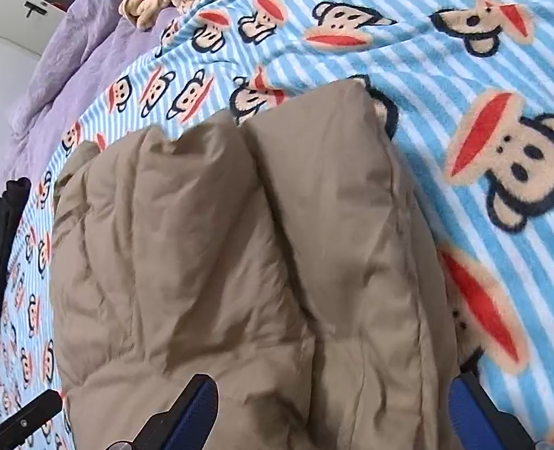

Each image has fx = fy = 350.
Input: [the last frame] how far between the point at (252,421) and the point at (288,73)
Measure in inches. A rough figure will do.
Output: 9
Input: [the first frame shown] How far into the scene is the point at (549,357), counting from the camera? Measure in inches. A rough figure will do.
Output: 4
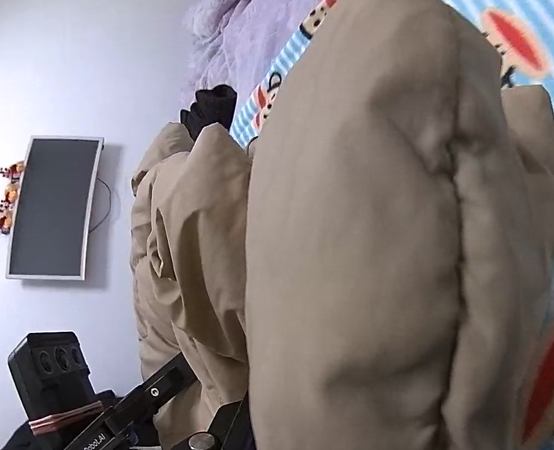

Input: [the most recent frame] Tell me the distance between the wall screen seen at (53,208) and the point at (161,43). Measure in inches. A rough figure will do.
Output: 47
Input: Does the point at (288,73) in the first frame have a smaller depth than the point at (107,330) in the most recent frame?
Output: Yes.
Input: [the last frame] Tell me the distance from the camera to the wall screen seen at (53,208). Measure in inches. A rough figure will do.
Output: 58
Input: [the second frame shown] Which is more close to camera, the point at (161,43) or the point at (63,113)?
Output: point at (63,113)
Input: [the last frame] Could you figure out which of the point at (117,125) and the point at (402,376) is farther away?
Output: point at (117,125)
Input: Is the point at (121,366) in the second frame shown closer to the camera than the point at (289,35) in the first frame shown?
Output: No.
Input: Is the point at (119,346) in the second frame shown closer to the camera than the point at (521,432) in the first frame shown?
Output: No.
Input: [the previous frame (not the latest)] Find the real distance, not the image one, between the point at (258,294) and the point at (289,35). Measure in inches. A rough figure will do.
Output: 9
